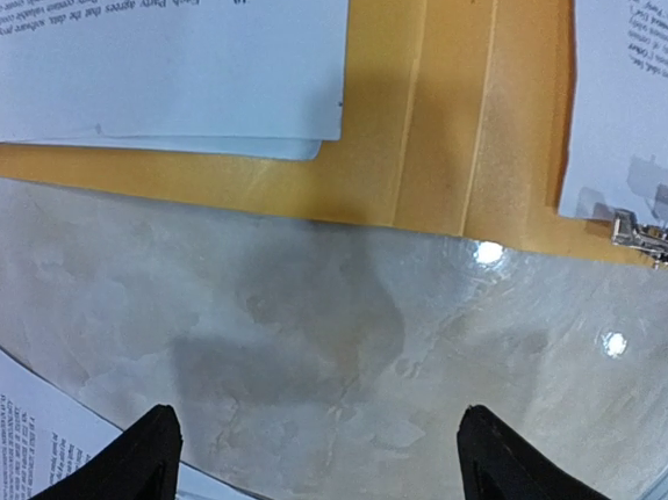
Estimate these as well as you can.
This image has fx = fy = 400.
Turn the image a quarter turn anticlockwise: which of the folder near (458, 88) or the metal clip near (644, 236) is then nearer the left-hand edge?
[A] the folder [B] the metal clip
A

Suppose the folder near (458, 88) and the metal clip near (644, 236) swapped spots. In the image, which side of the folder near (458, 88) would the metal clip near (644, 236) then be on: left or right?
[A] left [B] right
A

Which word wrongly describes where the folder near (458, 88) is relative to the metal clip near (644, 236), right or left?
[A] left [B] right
B

